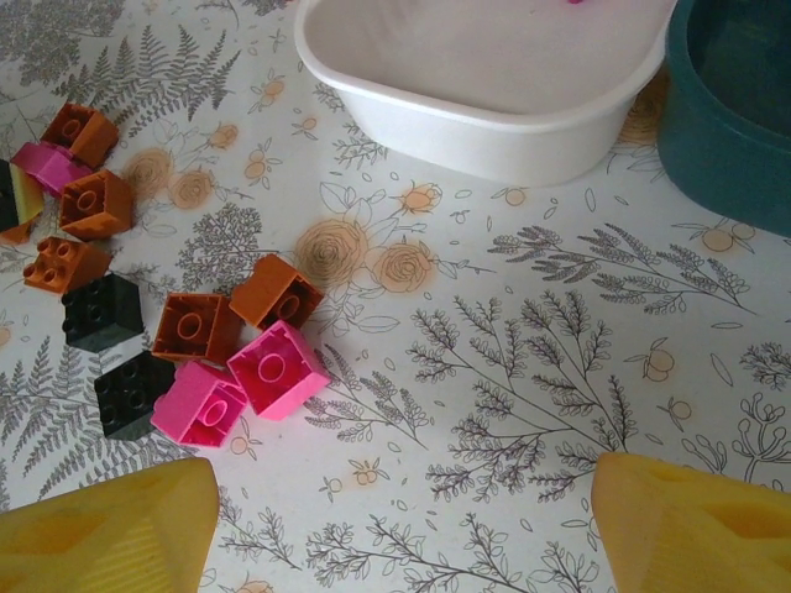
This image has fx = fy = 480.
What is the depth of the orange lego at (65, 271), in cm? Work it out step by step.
Real span ≈ 2.9 cm
Opposite edges: (60, 292), (73, 241)
Span in the image = √((73 - 60)² + (292 - 241)²) = 53 px
Distance = focal length · real span / span in the image = 480 · 2.9 / 53 = 26.3 cm
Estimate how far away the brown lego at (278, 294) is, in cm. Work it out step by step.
Real span ≈ 3.0 cm
Opposite edges: (253, 324), (298, 272)
Span in the image = √((298 - 253)² + (324 - 272)²) = 69 px
Distance = focal length · real span / span in the image = 480 · 3.0 / 69 = 20.9 cm
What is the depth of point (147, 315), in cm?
26.7
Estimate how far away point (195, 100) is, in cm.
31.9
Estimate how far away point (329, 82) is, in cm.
20.6
